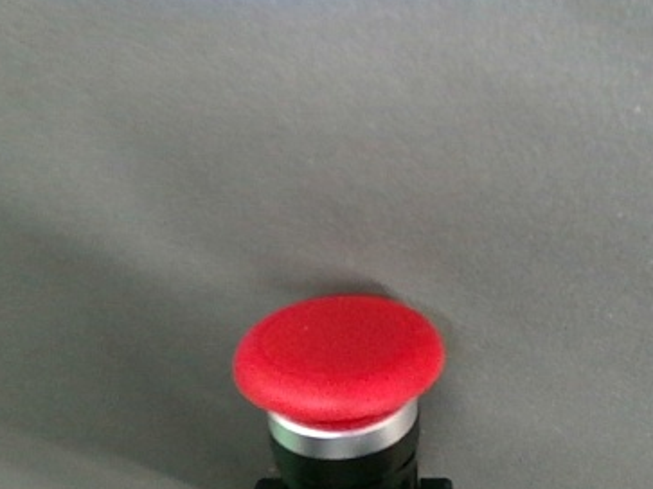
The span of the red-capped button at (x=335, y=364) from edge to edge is 3.7 centimetres.
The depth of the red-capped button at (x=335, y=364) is 12.0 centimetres.
